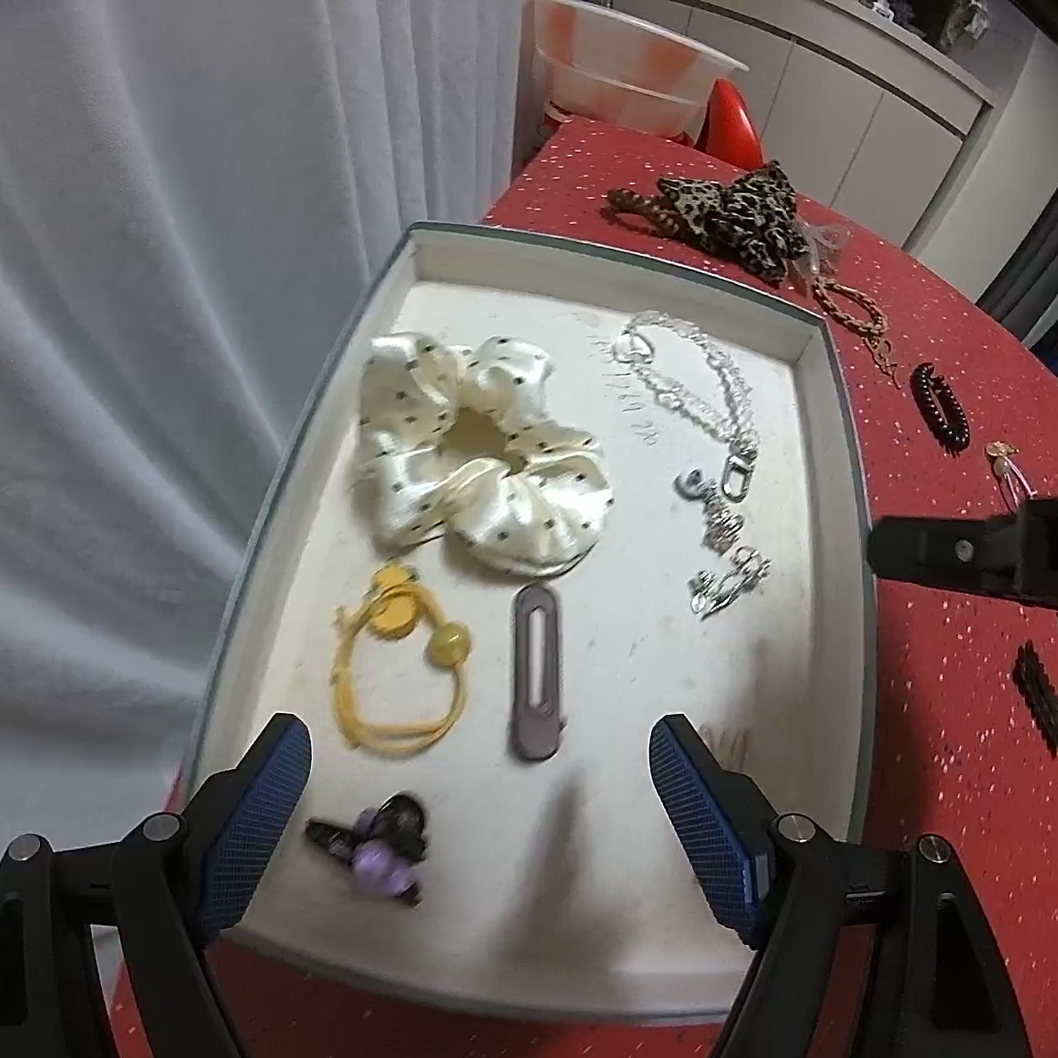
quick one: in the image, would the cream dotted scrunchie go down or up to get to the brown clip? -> Down.
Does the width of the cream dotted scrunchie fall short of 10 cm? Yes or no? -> Yes.
